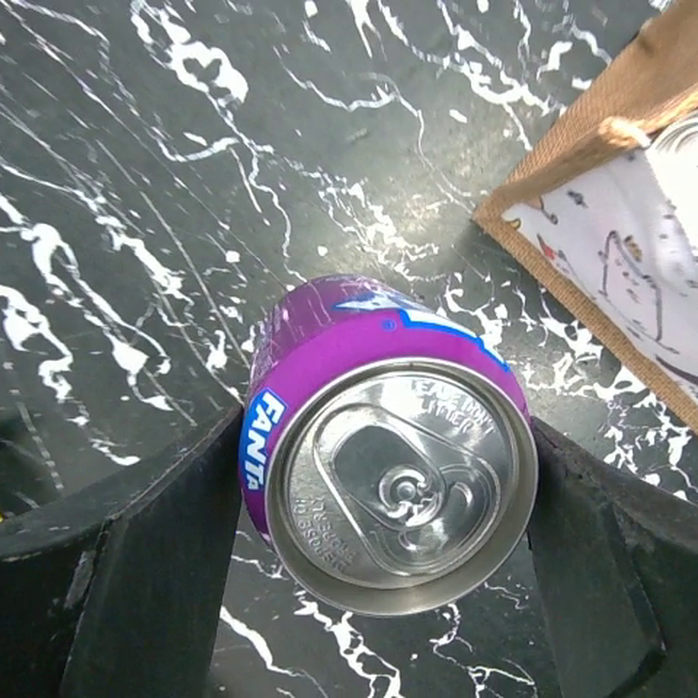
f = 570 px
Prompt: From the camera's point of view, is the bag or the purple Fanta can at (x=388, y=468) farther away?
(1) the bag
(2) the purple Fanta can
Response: 1

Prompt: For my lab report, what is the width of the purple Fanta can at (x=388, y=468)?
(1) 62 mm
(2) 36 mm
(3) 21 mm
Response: 1

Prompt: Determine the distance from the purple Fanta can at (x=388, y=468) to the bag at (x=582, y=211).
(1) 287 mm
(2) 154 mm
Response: 2

